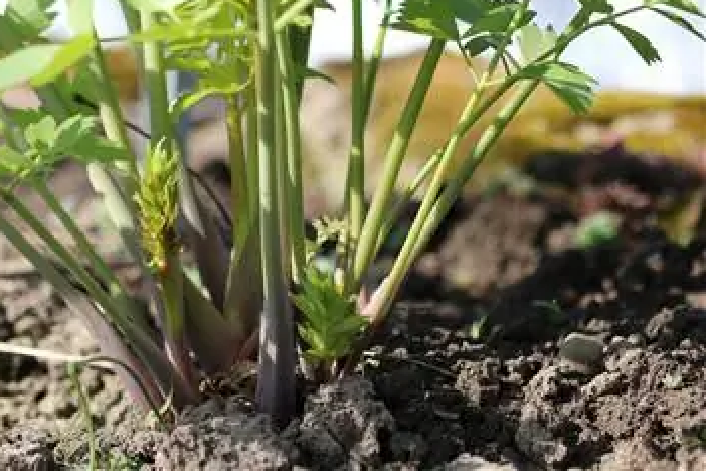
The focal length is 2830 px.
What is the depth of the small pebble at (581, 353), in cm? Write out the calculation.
Edges: (558, 352), (605, 352)
Actual span ≈ 3.1 cm
Span in the image = 605 − 558 = 47 px
Depth = focal length × actual span ÷ span in the image = 2830 × 3.1 ÷ 47 = 186.7 cm
